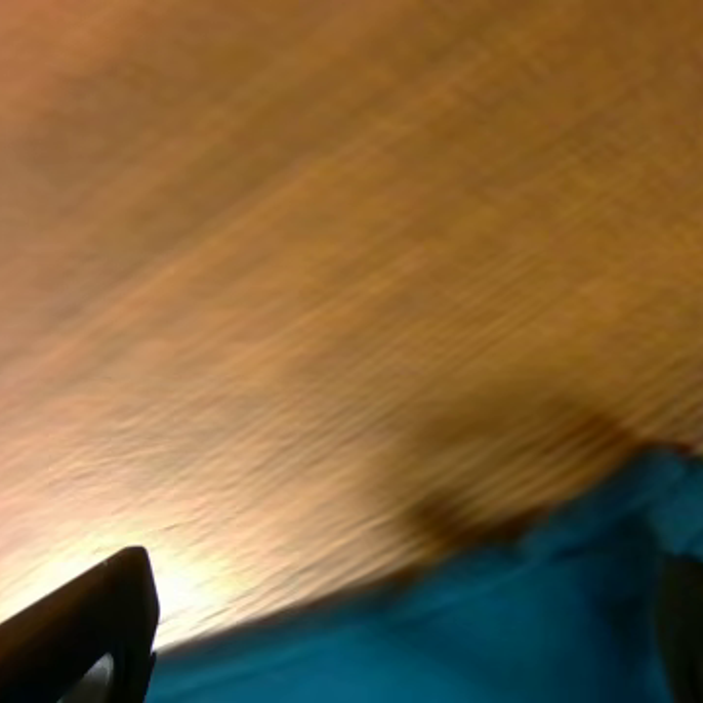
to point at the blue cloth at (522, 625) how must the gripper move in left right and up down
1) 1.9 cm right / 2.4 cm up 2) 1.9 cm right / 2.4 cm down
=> 2
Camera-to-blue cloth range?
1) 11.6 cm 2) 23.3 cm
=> 1
